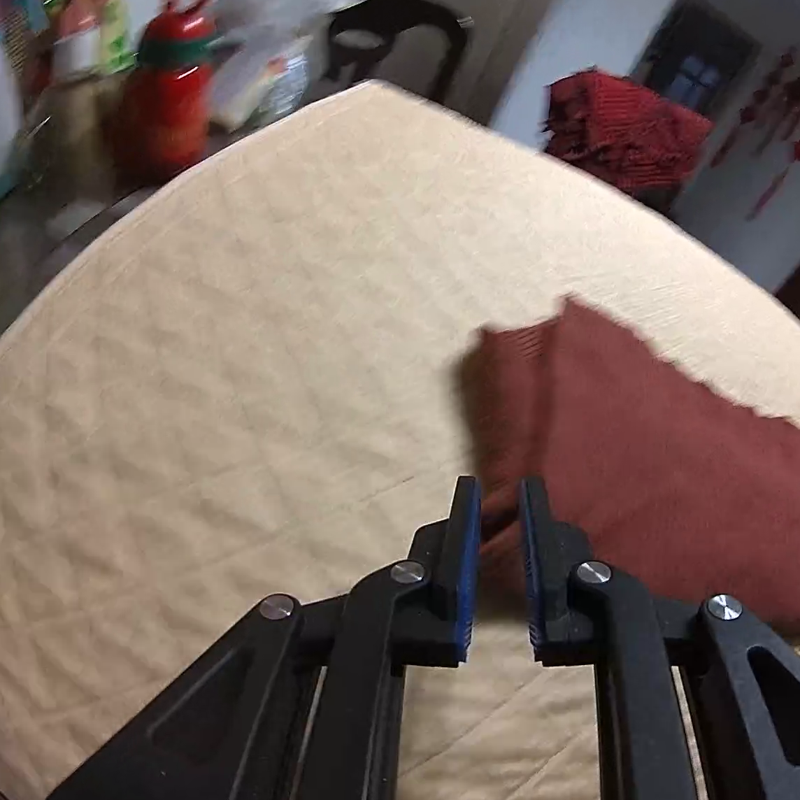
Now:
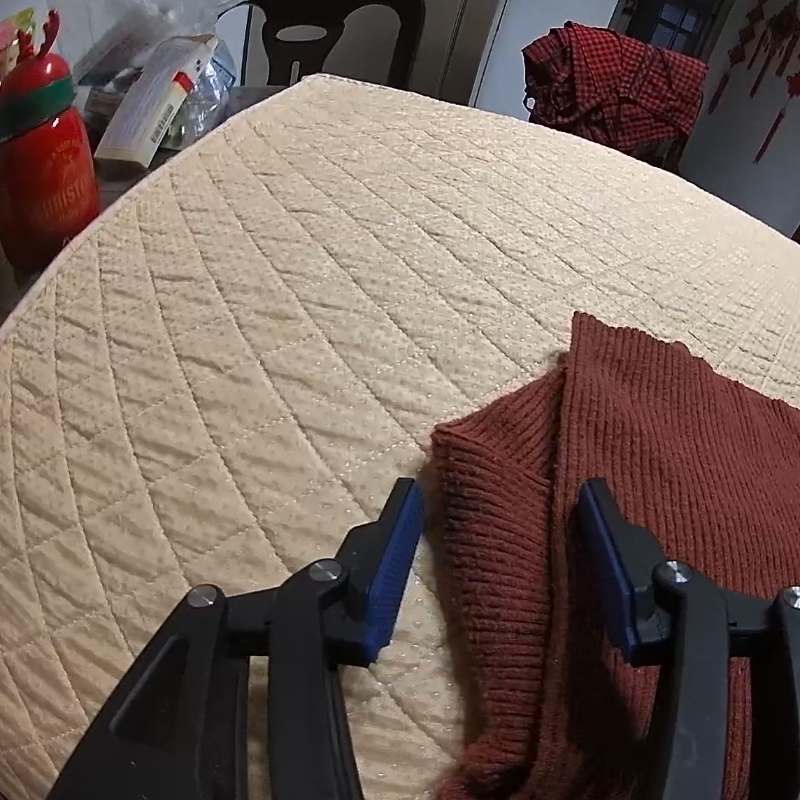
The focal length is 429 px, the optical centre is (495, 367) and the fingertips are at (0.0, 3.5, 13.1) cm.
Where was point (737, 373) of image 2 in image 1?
[678, 361]
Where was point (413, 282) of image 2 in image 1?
[444, 269]
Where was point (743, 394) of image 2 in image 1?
[678, 375]
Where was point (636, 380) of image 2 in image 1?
[599, 352]
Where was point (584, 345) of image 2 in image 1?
[566, 316]
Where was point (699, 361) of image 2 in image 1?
[646, 345]
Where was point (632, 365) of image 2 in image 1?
[598, 339]
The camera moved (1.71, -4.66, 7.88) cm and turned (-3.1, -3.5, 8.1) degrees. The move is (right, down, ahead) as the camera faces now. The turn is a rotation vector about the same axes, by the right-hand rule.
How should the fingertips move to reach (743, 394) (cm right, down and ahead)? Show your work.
In image 1: (678, 375)
Lens distortion: too large to triangulate
Depth ≈ 19.9 cm
Right of the camera ≈ 13.1 cm
Down from the camera ≈ 1.4 cm
Offset = (right, down, depth) - fingertips = (13.1, 1.4, 19.9) - (0.0, 3.5, 13.1) = (13.1, -2.1, 6.8) cm
Between the fingers? no
